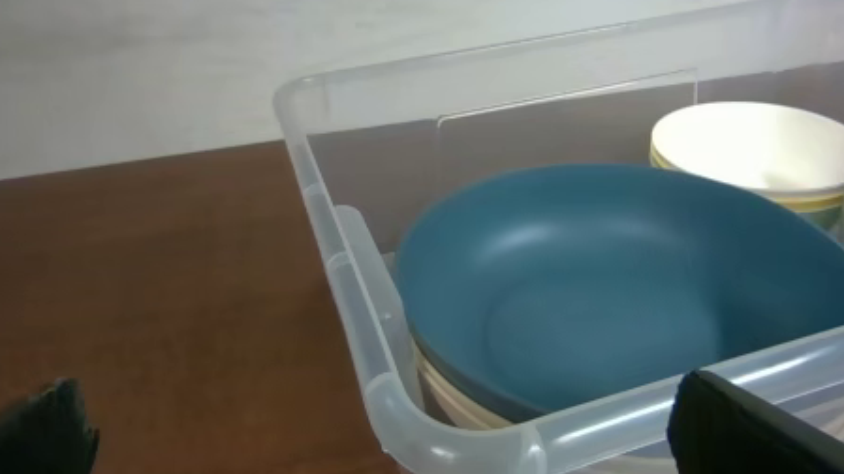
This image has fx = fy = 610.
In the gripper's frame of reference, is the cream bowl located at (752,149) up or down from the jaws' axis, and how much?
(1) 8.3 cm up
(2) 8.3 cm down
2
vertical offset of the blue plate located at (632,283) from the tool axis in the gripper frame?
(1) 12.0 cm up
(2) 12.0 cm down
2
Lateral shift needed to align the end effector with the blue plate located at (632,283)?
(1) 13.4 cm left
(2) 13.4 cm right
2
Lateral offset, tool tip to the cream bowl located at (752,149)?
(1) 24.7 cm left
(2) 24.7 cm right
2
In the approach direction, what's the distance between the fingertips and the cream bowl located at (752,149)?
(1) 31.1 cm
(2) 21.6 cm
1
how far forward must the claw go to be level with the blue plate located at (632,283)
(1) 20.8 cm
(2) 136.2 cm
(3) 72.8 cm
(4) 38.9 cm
1
